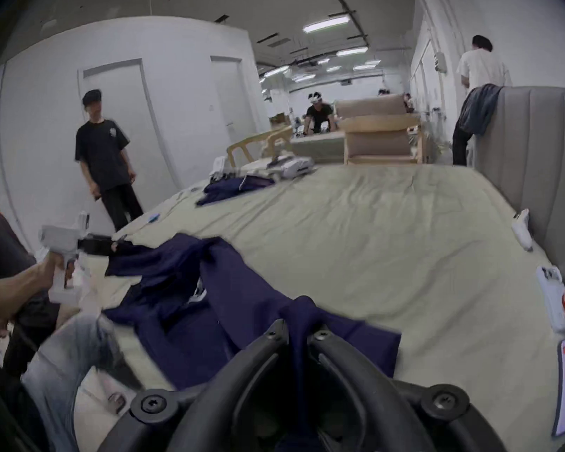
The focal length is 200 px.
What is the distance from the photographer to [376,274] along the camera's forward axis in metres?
0.311

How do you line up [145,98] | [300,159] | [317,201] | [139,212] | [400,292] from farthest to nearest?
[145,98] > [139,212] > [300,159] > [317,201] > [400,292]

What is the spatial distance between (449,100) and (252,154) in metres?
3.810

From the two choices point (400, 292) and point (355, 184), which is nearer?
point (400, 292)

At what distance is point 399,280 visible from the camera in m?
0.283

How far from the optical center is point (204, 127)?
8.410 feet

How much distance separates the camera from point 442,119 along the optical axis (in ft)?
9.200

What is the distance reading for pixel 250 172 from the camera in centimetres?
121.3

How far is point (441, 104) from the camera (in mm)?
2682

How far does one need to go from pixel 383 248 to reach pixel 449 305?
6.89 inches

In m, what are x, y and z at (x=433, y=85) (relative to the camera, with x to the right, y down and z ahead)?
(3.379, -3.345, 2.930)

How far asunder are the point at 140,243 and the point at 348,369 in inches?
37.39

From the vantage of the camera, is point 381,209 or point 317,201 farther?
point 317,201

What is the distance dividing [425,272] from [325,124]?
326.8 cm

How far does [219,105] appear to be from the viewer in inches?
106.69

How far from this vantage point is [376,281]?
0.974ft

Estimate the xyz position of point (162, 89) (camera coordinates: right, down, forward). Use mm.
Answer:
(-1565, -1754, 1889)

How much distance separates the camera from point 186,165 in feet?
7.935

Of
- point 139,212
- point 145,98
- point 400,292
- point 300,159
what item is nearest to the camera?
point 400,292

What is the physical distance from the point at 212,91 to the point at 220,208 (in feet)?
9.178

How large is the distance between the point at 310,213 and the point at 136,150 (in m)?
2.385

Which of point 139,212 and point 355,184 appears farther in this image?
point 139,212

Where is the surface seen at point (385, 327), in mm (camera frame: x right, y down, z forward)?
(138, 138, 224)
